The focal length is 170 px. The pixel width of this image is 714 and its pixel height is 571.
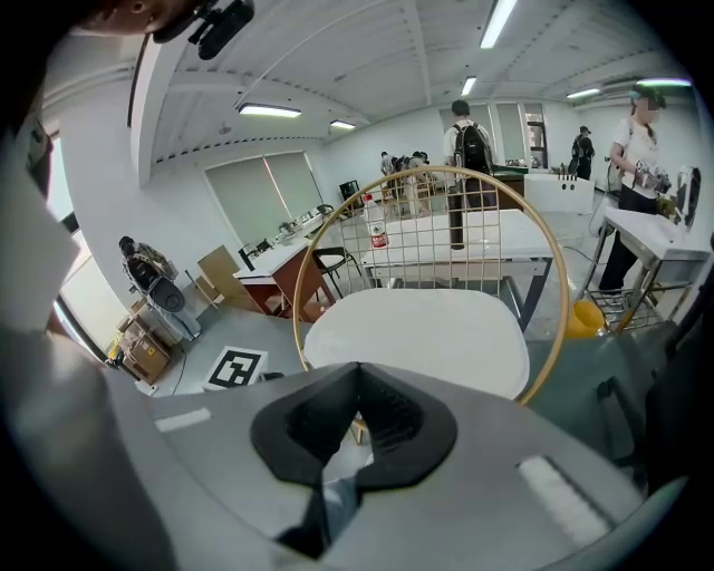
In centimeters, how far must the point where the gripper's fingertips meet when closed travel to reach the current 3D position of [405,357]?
20.4

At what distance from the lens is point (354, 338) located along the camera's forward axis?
0.343 m

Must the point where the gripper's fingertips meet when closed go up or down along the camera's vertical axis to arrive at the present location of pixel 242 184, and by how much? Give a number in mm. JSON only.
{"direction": "up", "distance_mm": 2313}

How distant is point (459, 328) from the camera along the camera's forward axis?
0.284 metres

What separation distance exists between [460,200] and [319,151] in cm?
671.7

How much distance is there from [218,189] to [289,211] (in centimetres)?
201.8

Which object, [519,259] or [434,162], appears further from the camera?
[434,162]

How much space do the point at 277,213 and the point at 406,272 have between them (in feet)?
14.931

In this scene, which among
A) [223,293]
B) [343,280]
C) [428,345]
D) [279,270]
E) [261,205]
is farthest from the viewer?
[261,205]

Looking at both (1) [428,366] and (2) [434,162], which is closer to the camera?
(1) [428,366]

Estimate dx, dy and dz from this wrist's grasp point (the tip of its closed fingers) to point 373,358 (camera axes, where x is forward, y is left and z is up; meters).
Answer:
(0.189, -0.024, -0.085)

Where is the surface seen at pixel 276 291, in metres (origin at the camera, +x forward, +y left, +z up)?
(1.530, 0.855, -0.073)

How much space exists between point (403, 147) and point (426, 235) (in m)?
5.253

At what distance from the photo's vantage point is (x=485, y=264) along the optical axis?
1.572 feet

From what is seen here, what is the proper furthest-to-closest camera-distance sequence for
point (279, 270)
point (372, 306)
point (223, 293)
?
point (223, 293) > point (279, 270) > point (372, 306)

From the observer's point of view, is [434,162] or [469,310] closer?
[469,310]

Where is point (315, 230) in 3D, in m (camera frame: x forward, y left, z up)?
(4.885, 1.481, 1.646)

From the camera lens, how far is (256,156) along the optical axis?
123.91 inches

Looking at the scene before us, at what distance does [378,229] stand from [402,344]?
40.3cm

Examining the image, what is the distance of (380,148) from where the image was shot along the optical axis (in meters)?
4.355

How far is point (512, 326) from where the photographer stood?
0.241m

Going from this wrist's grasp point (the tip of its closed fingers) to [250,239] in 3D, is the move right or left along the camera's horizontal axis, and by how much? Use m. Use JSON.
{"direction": "left", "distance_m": 2.575}

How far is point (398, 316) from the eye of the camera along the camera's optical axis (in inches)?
14.07

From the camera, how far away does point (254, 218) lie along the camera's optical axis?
3.405 m

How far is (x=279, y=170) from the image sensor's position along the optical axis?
3.852 m

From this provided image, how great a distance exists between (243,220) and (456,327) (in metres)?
4.303

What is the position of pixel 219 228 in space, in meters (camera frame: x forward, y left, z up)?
(2.610, 2.832, 1.101)
